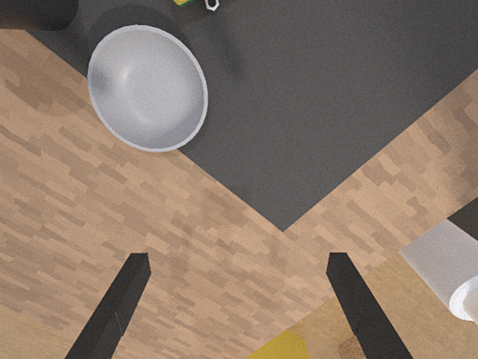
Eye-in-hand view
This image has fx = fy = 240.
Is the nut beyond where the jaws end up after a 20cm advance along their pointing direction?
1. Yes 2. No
2
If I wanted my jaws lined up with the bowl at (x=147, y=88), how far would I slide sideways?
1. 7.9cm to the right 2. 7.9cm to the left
2
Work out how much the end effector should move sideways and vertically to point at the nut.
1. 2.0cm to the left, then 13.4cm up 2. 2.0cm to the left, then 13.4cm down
1
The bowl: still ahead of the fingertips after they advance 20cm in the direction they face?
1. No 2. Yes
1
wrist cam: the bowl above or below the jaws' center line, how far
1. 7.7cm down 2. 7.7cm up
2
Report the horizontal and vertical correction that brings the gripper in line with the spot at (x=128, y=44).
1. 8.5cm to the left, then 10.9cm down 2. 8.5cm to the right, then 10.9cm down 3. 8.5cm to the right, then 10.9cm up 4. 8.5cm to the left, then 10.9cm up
4
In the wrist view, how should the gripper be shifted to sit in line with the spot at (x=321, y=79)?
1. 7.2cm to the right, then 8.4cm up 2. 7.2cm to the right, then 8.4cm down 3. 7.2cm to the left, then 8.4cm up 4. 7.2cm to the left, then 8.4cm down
1
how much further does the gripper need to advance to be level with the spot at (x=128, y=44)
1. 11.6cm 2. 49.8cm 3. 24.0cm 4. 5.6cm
1
